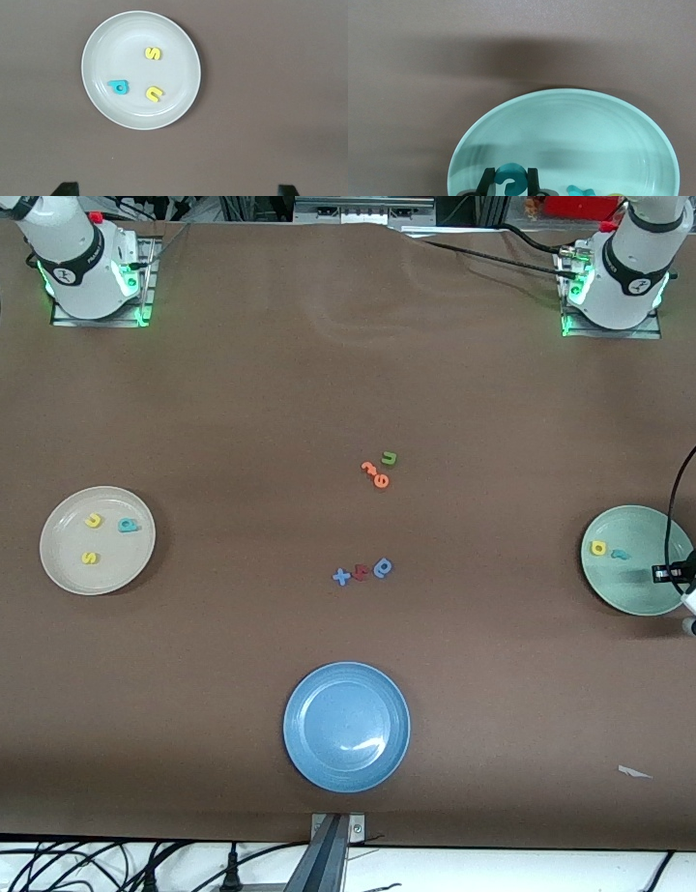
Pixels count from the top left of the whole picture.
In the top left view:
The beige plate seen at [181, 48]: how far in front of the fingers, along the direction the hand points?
The beige plate seen at [181, 48] is 39.1 centimetres ahead.
